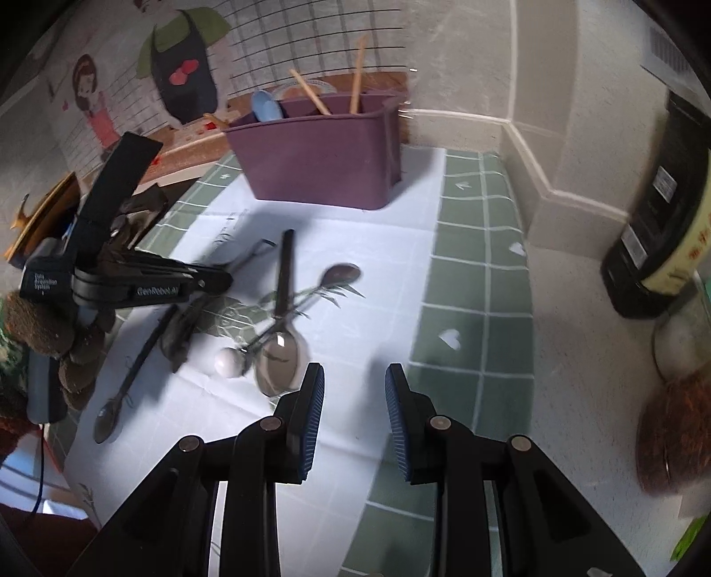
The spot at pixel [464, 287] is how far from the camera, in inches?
7.8 in
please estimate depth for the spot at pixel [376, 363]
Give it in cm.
17.6 cm
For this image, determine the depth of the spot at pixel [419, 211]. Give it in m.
0.260 m
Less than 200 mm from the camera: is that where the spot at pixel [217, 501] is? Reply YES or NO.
YES
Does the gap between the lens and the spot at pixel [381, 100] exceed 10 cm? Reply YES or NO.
YES
